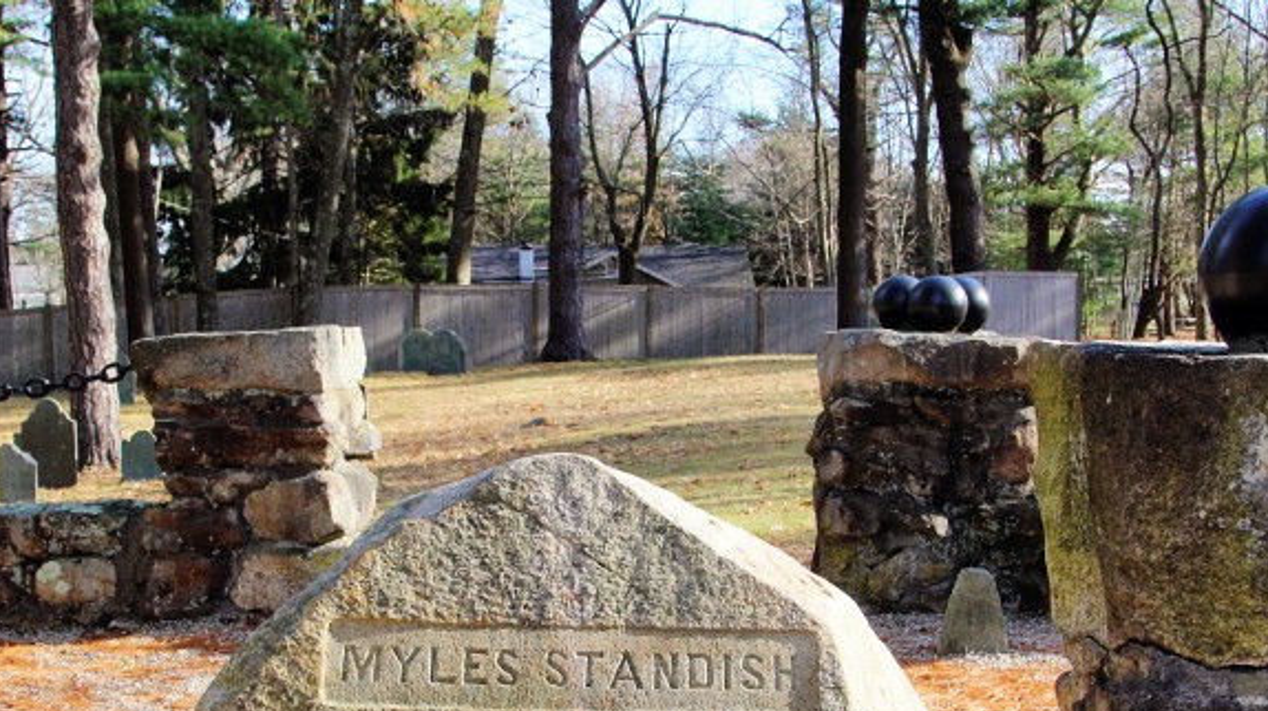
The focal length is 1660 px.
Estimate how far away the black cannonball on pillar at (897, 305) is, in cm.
881.2
